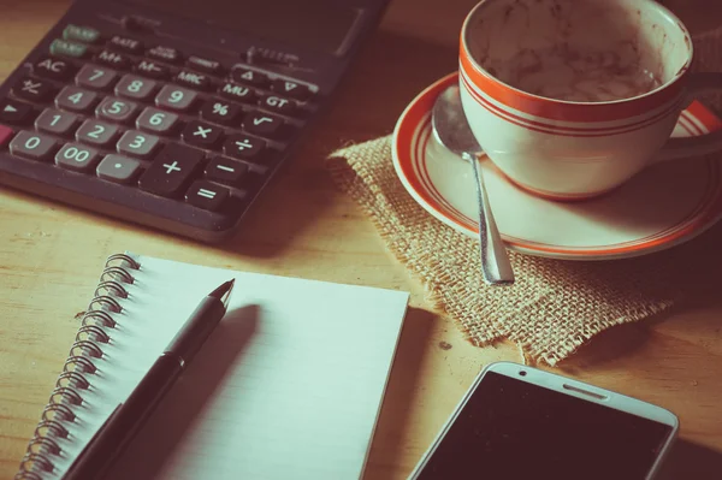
Query: how long the plus key seen at (171, 171) is? Reply in plain English.
Result: close to 0.029 m
Query: Looking at this picture, how long is the grey calculator key seen at (33, 146)? Reply in plain English.
Result: It's 0.020 m long.
Query: Range to the plus key seen at (171, 171)? Reply in plain English.
Result: I'd say 0.546 m.
